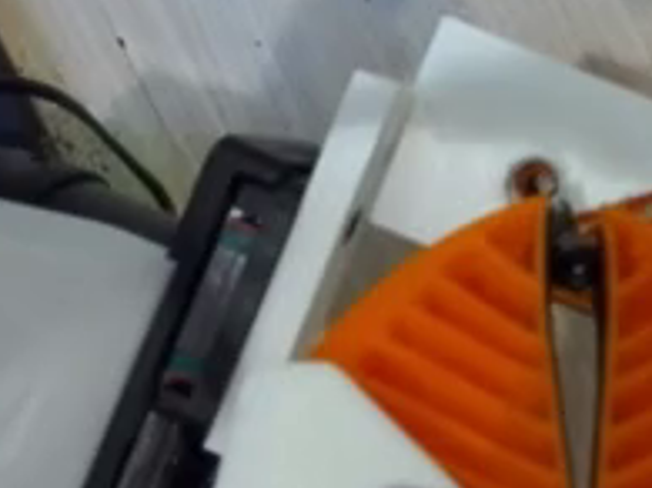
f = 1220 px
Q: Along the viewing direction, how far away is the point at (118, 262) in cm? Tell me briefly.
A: 22.6 centimetres from the camera.
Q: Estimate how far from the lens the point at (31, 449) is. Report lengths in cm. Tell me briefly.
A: About 21.8 centimetres from the camera.
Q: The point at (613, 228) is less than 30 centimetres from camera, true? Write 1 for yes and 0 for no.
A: 1
